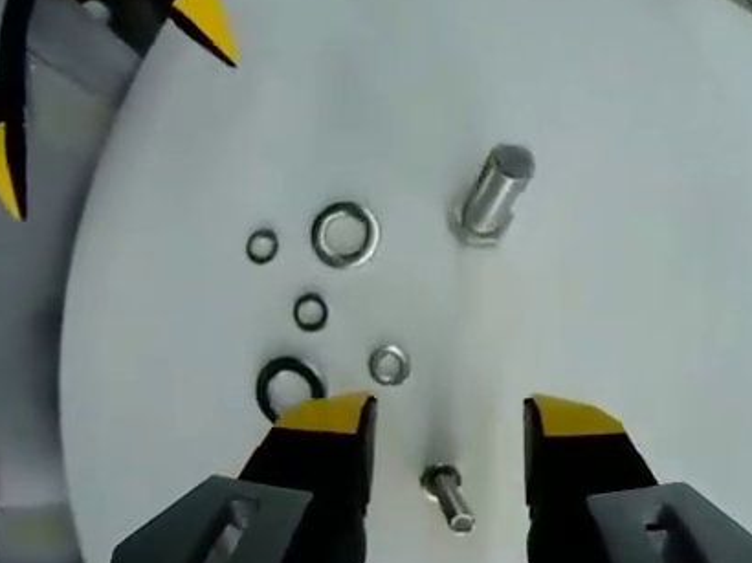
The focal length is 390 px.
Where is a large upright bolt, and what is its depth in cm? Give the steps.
Pixel: (490, 189)
Opposite edges: (473, 183), (514, 203)
Span in the image = √((514 - 473)² + (203 - 183)²) = 46 px
Physical span ≈ 2.0 cm
Depth = focal length · physical span / span in the image = 390 · 2.0 / 46 = 17.0 cm
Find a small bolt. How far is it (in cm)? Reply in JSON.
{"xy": [446, 496], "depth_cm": 12.9}
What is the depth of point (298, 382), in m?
0.169
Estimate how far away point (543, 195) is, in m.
0.219
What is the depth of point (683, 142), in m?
0.252
